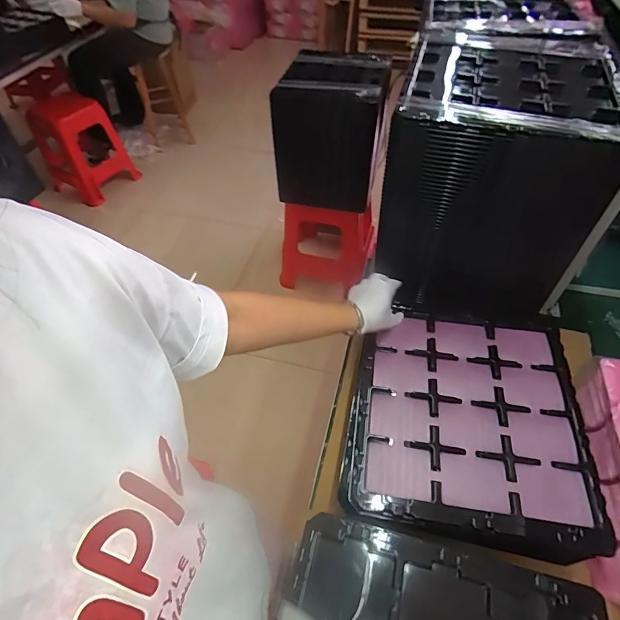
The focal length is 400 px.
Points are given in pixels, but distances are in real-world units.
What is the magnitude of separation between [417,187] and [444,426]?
0.432 metres

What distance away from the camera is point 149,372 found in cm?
30.3

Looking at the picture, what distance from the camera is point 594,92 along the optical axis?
0.621 metres

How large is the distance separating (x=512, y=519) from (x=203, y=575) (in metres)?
0.420

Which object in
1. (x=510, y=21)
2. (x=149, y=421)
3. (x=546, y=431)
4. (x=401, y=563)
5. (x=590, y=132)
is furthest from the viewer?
(x=510, y=21)

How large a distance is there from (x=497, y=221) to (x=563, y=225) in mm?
105

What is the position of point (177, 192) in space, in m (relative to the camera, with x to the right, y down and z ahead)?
(-0.808, -0.716, 2.408)

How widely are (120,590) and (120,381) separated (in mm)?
120

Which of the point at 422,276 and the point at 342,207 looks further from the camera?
the point at 342,207

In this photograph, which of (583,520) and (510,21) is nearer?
(583,520)

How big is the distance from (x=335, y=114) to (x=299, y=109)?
0.390 feet

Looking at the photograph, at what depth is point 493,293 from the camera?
33.77 inches

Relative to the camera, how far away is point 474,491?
55.2 centimetres

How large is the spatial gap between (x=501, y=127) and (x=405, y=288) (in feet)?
1.562

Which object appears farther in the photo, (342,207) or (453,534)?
(342,207)

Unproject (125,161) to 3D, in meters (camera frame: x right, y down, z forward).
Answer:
(-1.028, -0.827, 2.202)

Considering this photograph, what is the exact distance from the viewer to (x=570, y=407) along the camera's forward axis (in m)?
0.613

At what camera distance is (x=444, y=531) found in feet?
1.704

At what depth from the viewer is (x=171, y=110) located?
7.849ft

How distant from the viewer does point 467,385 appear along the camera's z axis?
2.128 feet

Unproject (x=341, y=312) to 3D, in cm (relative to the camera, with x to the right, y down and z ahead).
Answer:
(4.8, 0.4, 59.8)

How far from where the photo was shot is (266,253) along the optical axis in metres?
2.392

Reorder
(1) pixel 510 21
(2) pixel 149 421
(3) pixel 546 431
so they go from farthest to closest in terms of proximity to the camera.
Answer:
(1) pixel 510 21 > (3) pixel 546 431 > (2) pixel 149 421
